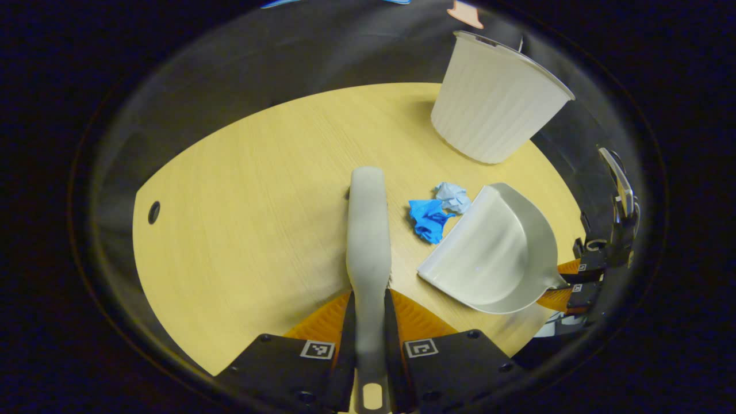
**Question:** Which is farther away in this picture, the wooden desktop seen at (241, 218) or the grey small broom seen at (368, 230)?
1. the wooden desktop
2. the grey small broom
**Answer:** 1

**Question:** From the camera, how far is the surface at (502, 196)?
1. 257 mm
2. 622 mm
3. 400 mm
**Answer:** 1

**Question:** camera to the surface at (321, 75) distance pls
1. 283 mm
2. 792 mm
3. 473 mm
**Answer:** 1

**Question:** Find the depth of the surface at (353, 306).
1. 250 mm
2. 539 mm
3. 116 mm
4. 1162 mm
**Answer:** 3

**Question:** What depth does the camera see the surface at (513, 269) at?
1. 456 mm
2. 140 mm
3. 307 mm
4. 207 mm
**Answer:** 4

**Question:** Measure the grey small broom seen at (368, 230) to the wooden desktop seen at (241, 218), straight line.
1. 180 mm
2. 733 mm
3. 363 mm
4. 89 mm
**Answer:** 1

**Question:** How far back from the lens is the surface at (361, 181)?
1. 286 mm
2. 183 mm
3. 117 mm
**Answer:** 2

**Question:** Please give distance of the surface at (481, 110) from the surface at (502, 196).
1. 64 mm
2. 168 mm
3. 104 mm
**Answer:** 2

